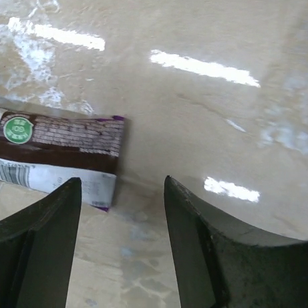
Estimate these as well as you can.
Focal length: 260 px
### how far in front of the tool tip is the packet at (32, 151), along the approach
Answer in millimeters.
About 17 millimetres.

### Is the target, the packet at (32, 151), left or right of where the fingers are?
I'd say left.

